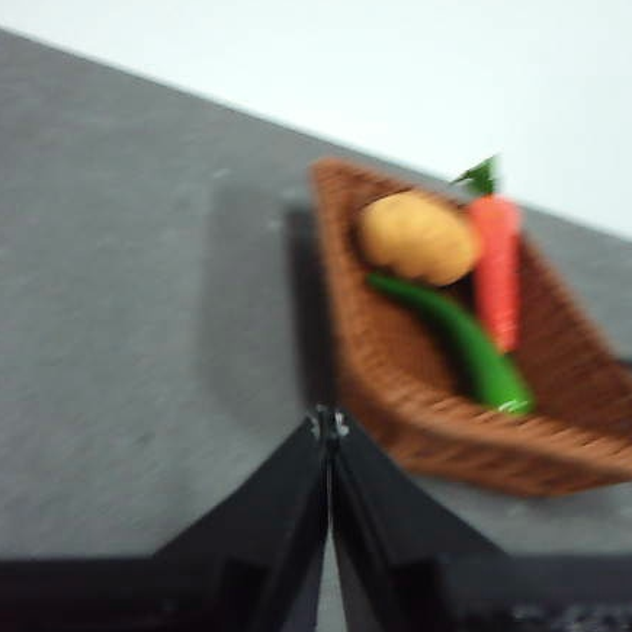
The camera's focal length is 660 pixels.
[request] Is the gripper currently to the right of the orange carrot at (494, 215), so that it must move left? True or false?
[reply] False
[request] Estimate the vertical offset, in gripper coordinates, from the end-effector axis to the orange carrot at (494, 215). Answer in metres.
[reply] 0.049 m down
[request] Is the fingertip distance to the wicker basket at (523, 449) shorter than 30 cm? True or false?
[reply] True
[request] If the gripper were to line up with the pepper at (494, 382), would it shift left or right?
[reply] Right
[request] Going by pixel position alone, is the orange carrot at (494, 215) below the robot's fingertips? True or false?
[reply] False
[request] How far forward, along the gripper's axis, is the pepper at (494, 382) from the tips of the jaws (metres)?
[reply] 0.220 m
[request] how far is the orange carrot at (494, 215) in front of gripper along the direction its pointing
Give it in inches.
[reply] 15.4 in
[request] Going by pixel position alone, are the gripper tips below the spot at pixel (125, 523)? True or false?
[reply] False
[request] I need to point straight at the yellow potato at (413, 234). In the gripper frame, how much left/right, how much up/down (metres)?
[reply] 0.061 m to the right, 0.052 m down
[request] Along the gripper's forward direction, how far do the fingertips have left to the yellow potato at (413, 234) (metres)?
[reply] 0.347 m
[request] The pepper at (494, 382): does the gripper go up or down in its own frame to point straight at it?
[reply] Down
